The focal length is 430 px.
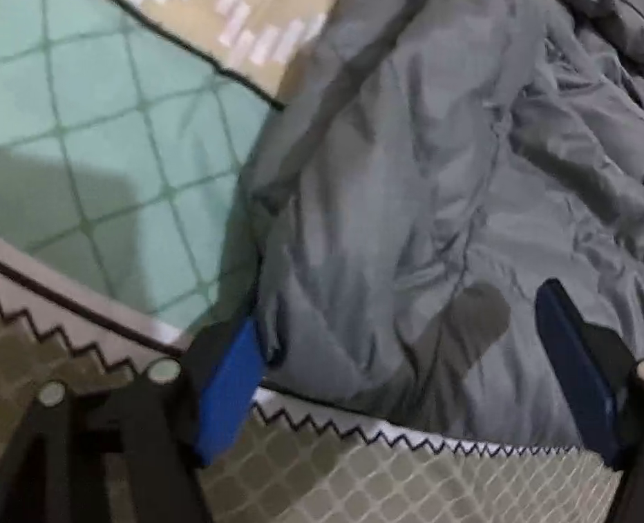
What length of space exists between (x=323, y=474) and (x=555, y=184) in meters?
0.148

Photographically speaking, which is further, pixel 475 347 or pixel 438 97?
pixel 475 347

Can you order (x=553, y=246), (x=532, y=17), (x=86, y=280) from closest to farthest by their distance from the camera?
(x=86, y=280), (x=532, y=17), (x=553, y=246)

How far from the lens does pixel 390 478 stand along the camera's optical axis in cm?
13.5

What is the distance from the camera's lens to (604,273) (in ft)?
0.552

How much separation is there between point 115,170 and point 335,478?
110 millimetres

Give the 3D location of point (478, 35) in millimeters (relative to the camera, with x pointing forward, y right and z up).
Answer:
(107, 45, 66)

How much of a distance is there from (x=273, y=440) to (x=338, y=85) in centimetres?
10.8

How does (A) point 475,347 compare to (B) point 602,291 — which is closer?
(A) point 475,347

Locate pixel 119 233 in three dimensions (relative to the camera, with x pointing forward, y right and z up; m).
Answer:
(0.101, -0.053, 0.005)

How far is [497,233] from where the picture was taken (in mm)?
144

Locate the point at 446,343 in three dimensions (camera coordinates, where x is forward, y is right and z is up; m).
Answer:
(0.129, 0.038, -0.026)

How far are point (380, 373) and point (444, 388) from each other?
2.6 centimetres

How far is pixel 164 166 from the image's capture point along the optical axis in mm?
109

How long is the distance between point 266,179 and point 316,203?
22 mm

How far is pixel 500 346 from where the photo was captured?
5.23 inches

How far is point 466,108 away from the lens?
0.116m

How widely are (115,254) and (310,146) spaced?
61mm

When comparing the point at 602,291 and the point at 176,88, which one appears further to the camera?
the point at 602,291

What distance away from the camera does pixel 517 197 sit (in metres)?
0.151

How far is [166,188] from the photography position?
10.9cm

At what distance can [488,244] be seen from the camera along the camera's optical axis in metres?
0.142

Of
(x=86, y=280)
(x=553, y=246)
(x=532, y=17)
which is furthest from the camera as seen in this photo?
(x=553, y=246)
